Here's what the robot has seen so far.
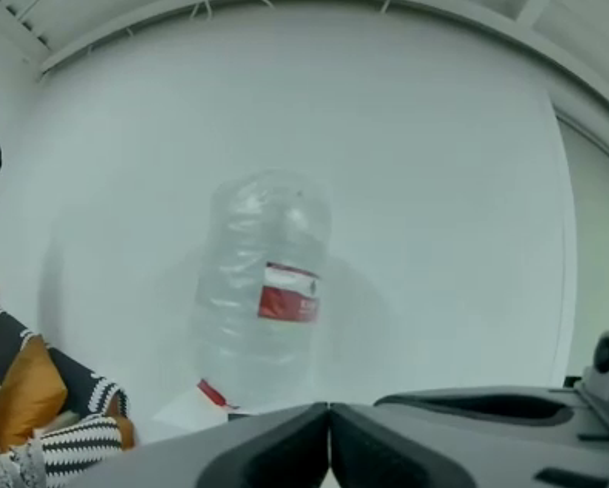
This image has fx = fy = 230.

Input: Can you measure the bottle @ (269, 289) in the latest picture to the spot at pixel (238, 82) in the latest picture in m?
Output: 0.980
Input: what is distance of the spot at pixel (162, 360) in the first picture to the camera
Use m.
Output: 0.675
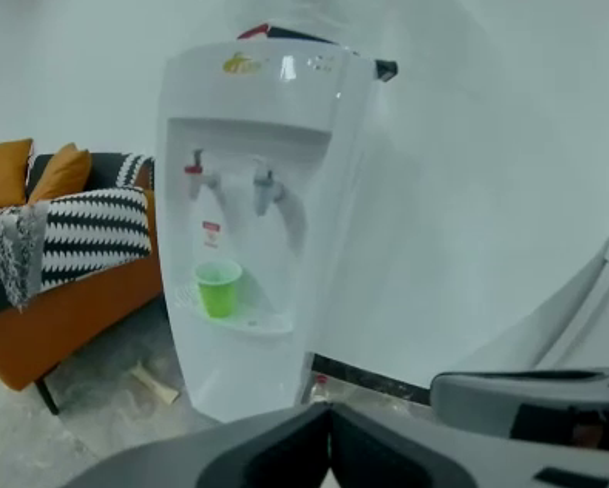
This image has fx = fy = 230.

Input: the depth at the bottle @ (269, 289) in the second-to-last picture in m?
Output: 0.398
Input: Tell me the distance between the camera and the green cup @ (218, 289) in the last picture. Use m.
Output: 0.325
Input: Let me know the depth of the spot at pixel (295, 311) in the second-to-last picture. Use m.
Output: 0.417
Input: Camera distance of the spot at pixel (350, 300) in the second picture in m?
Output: 0.652
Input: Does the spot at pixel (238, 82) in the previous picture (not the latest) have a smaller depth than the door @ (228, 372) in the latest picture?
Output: no
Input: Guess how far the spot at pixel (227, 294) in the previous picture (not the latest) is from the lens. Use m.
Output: 0.399
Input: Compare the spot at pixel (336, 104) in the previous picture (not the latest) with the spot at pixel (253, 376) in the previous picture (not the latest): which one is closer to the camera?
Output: spot at pixel (253, 376) in the previous picture (not the latest)
